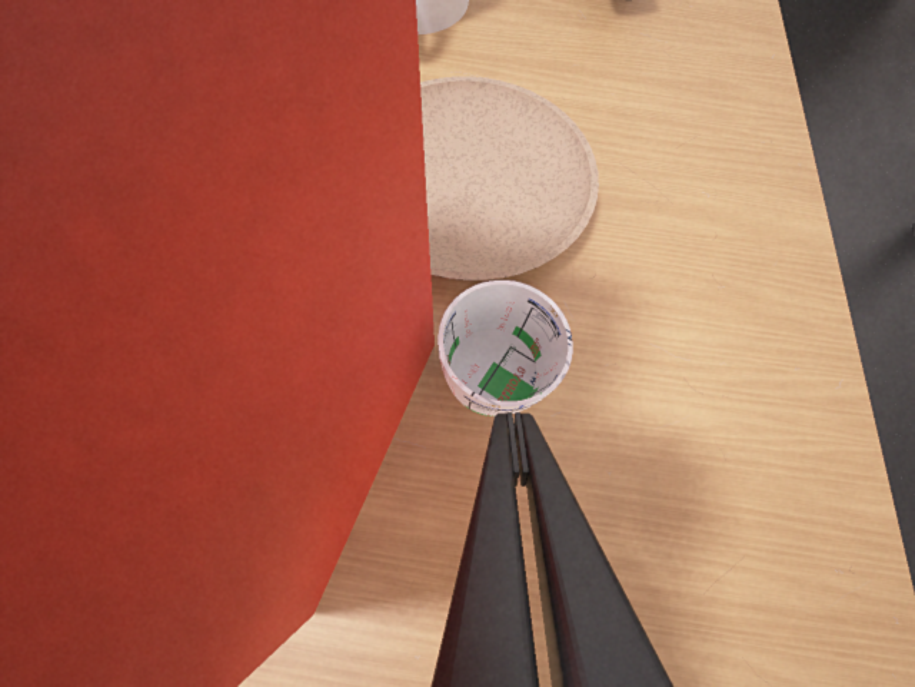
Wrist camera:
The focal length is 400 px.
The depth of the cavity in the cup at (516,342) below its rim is 1.5in.
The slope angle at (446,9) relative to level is 85 degrees.
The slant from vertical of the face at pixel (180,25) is 0 degrees.
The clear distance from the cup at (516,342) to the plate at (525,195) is 0.6in.
